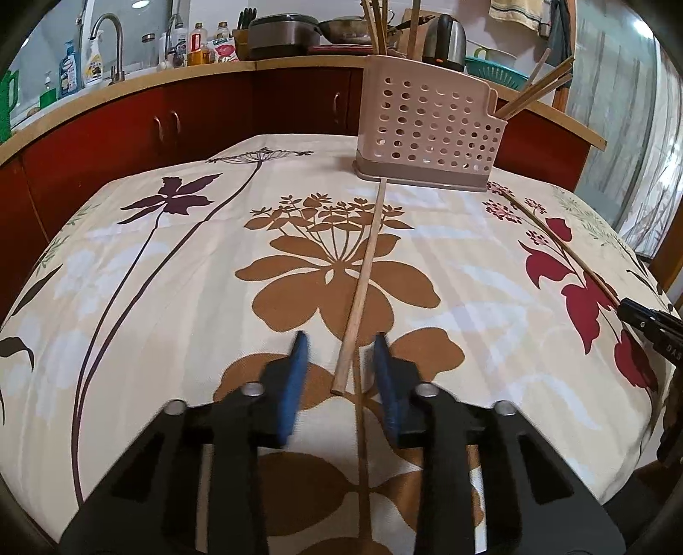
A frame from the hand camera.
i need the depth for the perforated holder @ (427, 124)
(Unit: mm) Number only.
241
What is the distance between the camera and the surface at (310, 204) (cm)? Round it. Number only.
24
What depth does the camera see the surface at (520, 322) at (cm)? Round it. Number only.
15
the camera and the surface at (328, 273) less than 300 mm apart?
yes
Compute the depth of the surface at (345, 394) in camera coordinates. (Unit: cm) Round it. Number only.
11
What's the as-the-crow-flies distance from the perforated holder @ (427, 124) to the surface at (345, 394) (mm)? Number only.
268
